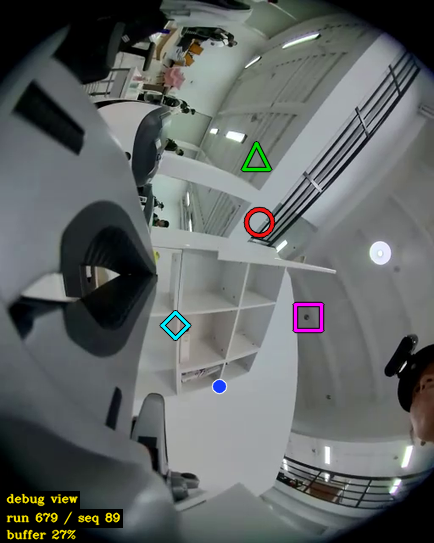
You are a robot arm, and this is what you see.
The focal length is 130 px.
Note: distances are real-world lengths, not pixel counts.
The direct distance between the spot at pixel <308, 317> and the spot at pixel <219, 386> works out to 4.4 m.
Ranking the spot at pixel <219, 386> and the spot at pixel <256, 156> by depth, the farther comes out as the spot at pixel <256, 156>.
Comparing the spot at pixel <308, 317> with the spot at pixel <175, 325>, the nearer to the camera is the spot at pixel <175, 325>.
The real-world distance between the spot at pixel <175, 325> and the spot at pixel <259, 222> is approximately 2.1 m.
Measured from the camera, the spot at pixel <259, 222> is 2.1 m away.
